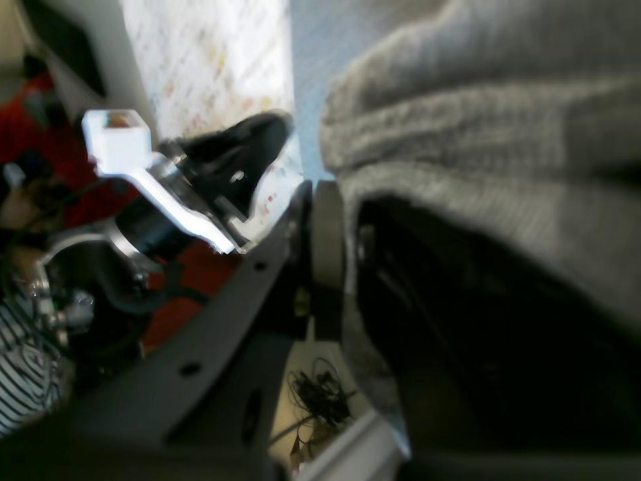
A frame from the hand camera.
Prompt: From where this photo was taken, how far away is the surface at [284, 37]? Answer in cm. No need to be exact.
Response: 29

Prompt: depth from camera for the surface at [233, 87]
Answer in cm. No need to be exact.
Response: 37

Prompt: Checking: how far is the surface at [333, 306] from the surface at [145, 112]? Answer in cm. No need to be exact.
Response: 60

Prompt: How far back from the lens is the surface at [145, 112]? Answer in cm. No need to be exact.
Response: 58

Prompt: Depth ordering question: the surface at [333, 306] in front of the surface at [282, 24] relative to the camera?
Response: yes

